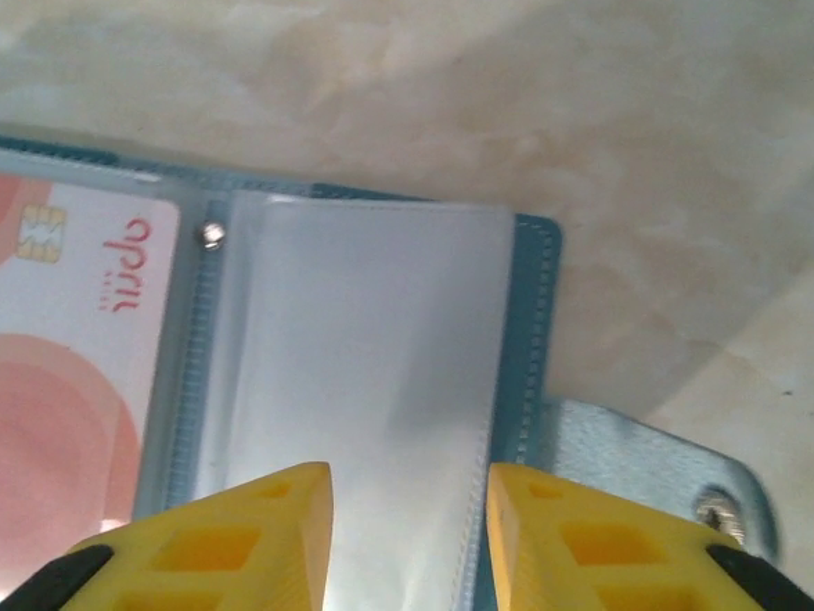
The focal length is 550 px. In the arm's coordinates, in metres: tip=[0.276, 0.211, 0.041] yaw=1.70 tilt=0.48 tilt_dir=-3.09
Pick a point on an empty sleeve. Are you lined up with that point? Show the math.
Empty sleeve: at (367, 349)
Going straight down, the gripper lands at: (406, 449)
Error right in the image ≈ -0.009 m
Error up in the image ≈ 0.021 m
Image right, in the arm's axes = (cos(yaw), sin(yaw)) = (cos(1.70), sin(1.70)) = (-0.129, 0.992)
Image up, in the arm's axes = (-sin(yaw), cos(yaw)) = (-0.992, -0.129)
Move = error right × image right + error up × image up = -0.009 × (-0.129, 0.992) + 0.021 × (-0.992, -0.129) = (-0.020, -0.012) m
Target = tip + move = (0.276, 0.211) + (-0.020, -0.012) = (0.256, 0.199) m
Distance to move = √((-0.020)² + (-0.012)²) = 0.023 m
Lined up (within 0.02 m)? 0.023 ≥ 0.02, so no
